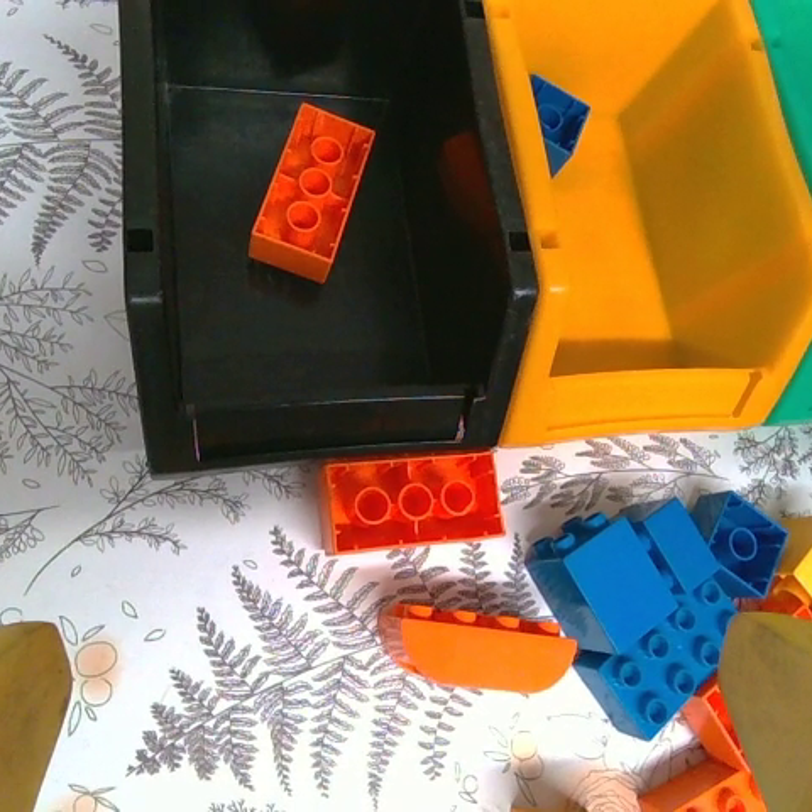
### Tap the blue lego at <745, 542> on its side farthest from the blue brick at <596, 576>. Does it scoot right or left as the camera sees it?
left

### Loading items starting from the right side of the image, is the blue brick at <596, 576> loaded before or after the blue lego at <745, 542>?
after

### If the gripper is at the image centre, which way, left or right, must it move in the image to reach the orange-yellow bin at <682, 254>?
right

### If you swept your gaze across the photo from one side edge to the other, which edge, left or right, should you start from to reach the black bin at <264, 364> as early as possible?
left

